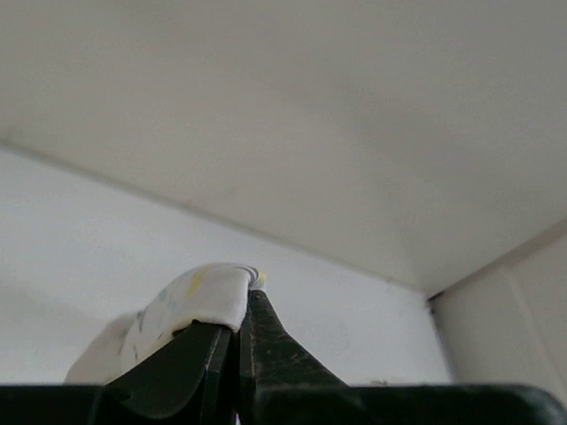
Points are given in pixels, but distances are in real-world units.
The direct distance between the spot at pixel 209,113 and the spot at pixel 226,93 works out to 3.2 cm.
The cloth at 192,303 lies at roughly 12.4 cm from the camera.
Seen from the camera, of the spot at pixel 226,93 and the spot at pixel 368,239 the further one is the spot at pixel 368,239.
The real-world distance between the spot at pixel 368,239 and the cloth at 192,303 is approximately 70.9 cm.
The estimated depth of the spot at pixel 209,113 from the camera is 56.0 cm.
